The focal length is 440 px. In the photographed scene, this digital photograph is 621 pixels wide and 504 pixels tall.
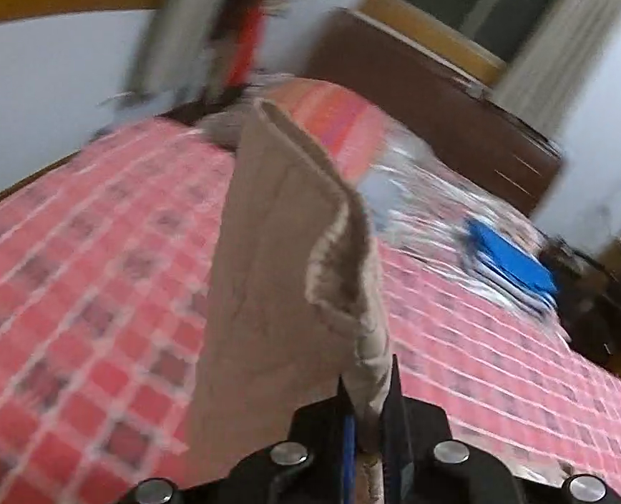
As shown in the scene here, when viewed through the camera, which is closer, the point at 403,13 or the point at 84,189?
the point at 84,189

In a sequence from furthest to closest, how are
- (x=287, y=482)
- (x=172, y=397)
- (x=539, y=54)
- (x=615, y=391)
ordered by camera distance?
1. (x=539, y=54)
2. (x=615, y=391)
3. (x=172, y=397)
4. (x=287, y=482)

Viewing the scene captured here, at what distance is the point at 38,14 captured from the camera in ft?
3.612

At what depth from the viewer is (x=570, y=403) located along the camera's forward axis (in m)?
0.671

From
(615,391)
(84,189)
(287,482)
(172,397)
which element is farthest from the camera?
(615,391)

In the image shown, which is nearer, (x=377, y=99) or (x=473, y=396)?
(x=473, y=396)

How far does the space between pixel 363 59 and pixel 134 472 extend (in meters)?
2.892

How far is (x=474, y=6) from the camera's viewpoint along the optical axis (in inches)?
97.35

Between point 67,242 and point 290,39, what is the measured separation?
279.4 cm

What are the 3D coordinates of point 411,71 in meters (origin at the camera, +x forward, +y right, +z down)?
(2.671, 0.635, -1.186)

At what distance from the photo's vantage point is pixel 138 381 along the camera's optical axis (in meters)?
0.390

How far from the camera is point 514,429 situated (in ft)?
1.830

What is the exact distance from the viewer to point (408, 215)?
1.854 metres

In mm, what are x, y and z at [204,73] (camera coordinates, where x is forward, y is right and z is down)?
(2332, -628, -1011)

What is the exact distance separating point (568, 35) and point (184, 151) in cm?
258.2

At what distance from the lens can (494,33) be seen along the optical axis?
2488mm

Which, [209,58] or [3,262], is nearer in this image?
[3,262]

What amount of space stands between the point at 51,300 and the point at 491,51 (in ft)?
9.637

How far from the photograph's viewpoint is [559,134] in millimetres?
2452

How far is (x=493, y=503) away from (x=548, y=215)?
313.2 cm

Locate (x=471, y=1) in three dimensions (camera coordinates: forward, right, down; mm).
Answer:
(2468, 1030, -1689)

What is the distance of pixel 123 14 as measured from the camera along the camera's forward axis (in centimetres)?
153.2

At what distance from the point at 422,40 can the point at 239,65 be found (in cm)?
126.1
